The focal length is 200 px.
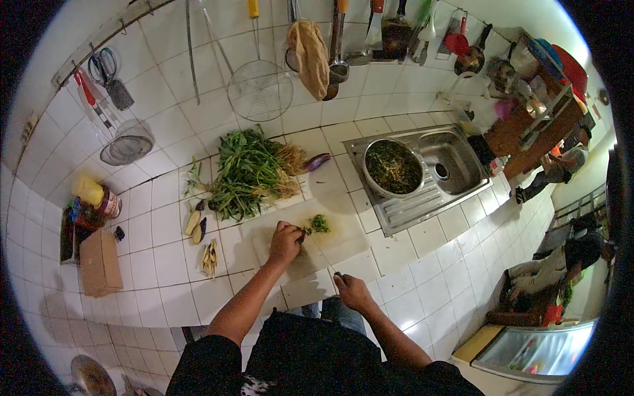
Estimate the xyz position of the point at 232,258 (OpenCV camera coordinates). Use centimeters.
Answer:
(-25.0, 19.9, 59.2)

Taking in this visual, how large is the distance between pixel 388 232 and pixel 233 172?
549mm

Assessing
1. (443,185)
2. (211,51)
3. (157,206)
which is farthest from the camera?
(443,185)

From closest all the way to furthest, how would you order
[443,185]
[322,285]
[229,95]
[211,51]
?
[211,51] → [229,95] → [322,285] → [443,185]

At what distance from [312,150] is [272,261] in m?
0.411

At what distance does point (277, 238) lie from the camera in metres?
0.560

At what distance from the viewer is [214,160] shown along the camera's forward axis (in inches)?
28.57

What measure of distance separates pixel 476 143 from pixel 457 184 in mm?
327

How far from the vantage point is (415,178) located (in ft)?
2.299

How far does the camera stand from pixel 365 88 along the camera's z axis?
0.661m

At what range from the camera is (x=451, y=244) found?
1.477 meters

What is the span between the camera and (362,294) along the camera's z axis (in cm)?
45.6

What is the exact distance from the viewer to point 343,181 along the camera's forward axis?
0.705 meters

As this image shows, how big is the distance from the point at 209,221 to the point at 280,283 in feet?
1.037

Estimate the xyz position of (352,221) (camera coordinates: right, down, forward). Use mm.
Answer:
(133, 84, 652)

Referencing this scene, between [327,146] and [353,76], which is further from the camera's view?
[327,146]

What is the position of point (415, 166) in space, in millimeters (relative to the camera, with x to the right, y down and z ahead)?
(391, -108, 693)

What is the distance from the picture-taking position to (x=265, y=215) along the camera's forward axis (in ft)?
2.136

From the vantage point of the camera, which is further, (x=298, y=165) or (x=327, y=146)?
(x=327, y=146)

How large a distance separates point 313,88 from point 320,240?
0.427 meters

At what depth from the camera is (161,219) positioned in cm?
62.7

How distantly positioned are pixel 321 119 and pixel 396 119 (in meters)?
0.356
